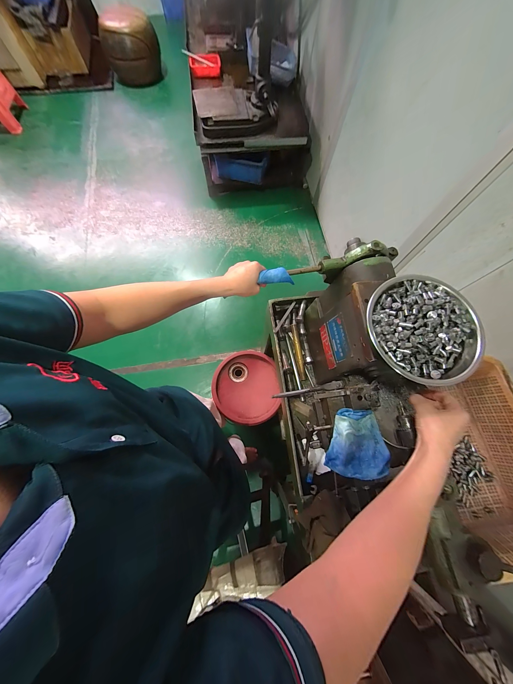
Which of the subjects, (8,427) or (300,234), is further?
(300,234)

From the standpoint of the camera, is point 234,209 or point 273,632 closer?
point 273,632

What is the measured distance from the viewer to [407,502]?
10.37 inches

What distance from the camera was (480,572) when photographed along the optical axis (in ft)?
1.042

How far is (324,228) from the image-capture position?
1578mm

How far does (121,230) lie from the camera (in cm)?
162.8

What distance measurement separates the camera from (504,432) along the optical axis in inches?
20.98

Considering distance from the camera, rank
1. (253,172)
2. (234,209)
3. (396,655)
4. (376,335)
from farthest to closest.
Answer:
(234,209), (253,172), (396,655), (376,335)

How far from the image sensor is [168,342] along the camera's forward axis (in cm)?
137.8

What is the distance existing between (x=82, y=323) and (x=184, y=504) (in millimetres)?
239

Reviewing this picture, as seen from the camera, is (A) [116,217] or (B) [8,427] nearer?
(B) [8,427]

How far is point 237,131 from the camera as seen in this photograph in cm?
142.3

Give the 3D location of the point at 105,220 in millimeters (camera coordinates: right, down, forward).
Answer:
(-1095, -880, 1642)

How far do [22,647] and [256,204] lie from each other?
2035 mm

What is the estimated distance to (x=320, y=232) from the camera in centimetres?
159.9

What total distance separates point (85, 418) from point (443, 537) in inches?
20.00

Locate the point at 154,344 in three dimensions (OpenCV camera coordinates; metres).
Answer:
(-0.602, 0.012, 1.336)

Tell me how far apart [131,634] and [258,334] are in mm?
1301

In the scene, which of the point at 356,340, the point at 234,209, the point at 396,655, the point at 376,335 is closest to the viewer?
the point at 376,335

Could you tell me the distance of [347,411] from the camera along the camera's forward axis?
396 mm

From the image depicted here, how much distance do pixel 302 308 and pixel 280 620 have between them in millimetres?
620

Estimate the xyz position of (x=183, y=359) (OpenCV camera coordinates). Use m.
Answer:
(-0.433, 0.102, 1.338)

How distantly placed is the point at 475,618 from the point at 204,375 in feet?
3.830
